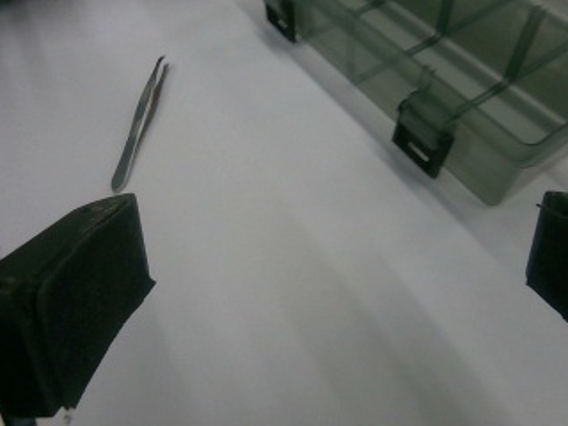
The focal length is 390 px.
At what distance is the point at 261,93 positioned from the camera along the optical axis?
208mm

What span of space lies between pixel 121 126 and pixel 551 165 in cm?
21.1

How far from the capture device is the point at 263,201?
6.79 inches

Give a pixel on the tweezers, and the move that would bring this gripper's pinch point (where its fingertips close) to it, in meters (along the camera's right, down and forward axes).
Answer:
(139, 125), offset (-0.091, -0.052, 0.093)

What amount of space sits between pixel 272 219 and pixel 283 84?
0.276 feet

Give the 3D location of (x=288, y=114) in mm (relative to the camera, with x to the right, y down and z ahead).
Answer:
(3, -50, 198)

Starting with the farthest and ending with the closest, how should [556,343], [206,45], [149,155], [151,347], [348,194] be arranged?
[206,45], [149,155], [348,194], [151,347], [556,343]

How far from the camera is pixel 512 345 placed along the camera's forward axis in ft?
0.42

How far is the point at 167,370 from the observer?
0.14 metres

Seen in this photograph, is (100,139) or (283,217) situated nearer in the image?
(283,217)

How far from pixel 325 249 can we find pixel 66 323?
107mm

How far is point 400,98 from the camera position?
0.16 metres

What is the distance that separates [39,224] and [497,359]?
0.20 meters

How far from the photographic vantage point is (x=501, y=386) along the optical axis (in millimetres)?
123

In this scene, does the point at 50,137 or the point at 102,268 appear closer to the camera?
the point at 102,268

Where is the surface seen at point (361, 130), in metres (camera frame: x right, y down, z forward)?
(0.038, -0.040, 0.186)

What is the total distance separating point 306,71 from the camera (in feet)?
0.70

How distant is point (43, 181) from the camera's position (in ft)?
0.65
